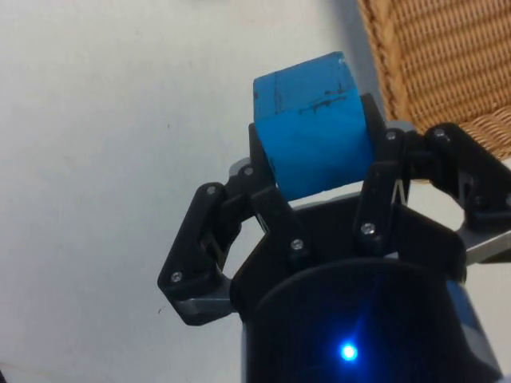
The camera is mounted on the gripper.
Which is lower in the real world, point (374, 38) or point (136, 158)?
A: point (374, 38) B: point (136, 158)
B
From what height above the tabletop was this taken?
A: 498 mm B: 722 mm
A
